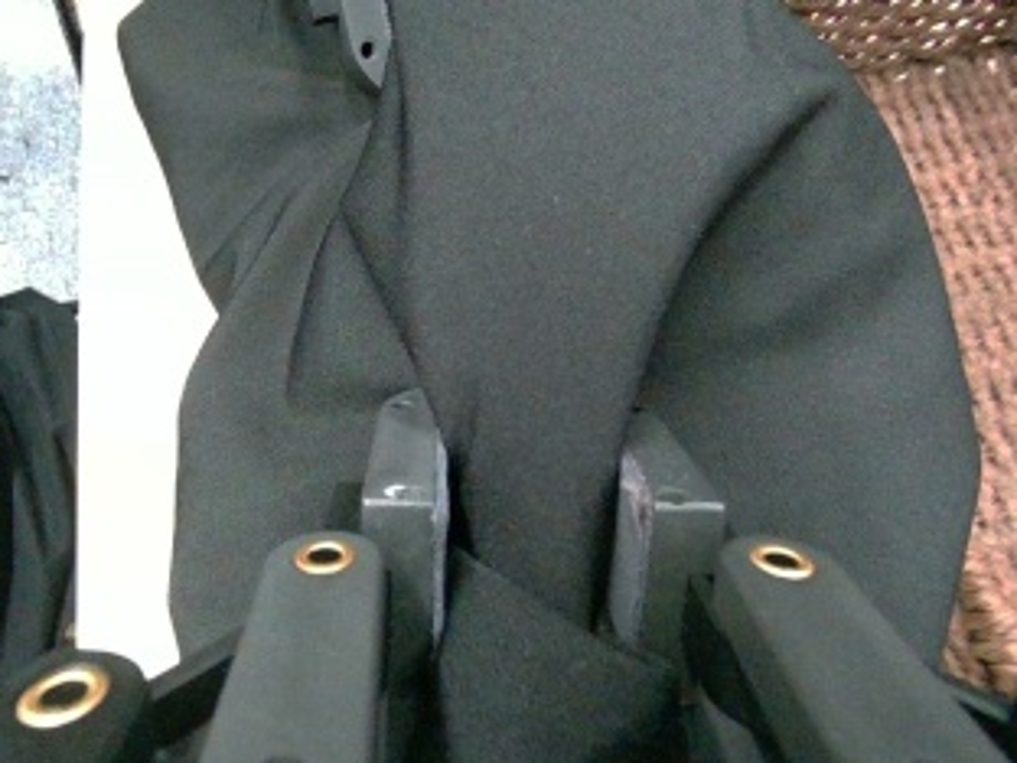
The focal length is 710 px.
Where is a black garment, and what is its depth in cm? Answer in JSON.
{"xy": [568, 236], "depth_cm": 8.9}
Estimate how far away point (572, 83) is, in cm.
9.3
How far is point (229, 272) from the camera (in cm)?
17.5
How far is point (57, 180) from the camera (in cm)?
114.2
